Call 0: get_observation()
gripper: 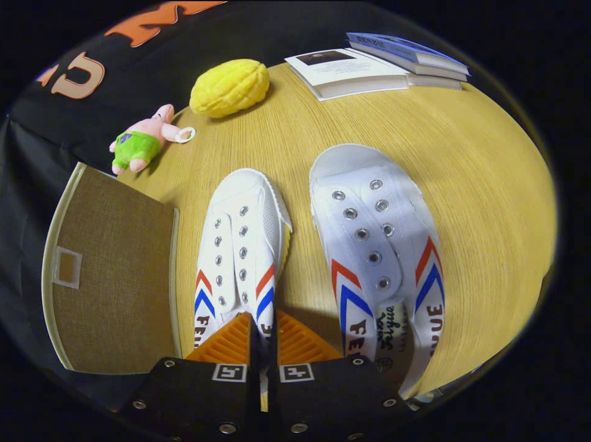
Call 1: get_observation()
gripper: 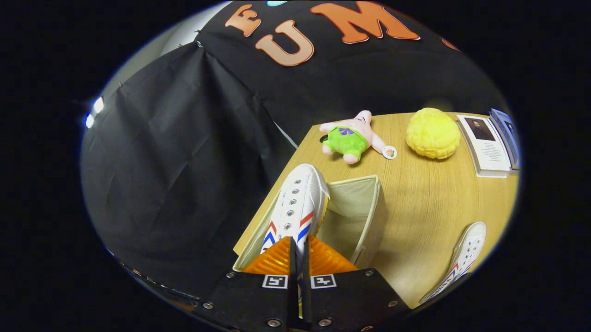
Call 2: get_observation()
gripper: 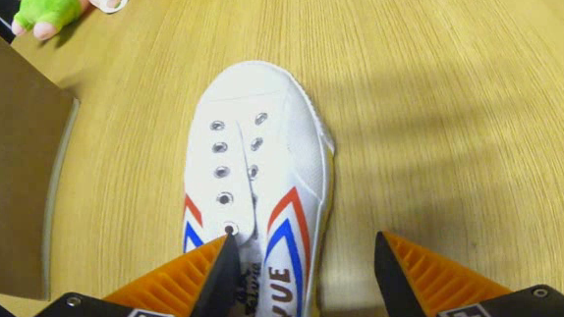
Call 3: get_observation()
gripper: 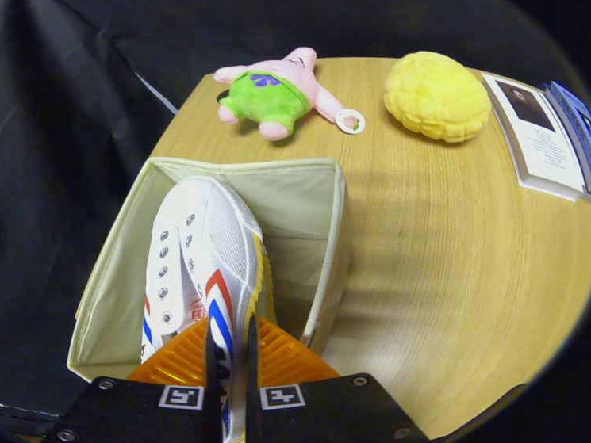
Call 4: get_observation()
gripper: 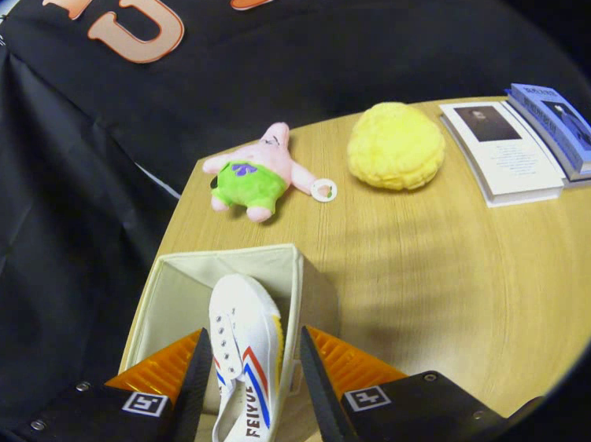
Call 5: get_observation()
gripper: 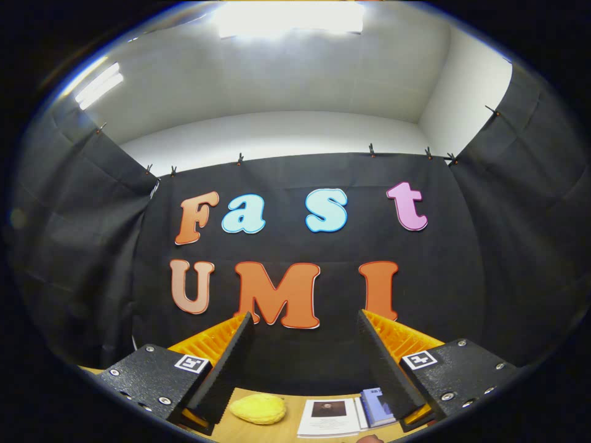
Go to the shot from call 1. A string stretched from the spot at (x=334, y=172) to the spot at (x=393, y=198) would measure 23.7 centimeters.
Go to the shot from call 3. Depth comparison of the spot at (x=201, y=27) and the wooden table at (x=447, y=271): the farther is the spot at (x=201, y=27).
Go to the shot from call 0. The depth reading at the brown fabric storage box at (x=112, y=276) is 13.5 centimeters.
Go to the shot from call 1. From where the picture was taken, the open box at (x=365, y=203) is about 26.7 centimeters away.
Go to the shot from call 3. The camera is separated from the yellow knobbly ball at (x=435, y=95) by 27.5 centimeters.
